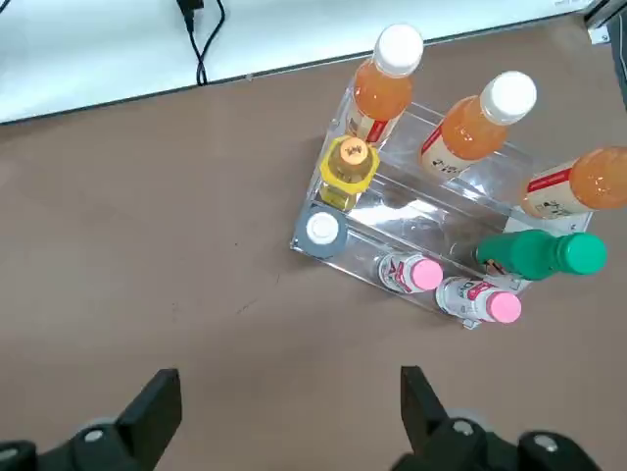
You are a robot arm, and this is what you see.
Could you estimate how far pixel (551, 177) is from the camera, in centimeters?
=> 43.2 cm
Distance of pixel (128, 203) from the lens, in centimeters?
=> 69.2 cm
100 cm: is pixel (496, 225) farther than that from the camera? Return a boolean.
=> false
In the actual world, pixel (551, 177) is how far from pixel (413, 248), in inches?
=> 9.8 in
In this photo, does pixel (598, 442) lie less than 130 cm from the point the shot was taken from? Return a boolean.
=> true
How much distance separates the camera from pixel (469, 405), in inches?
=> 26.1 in
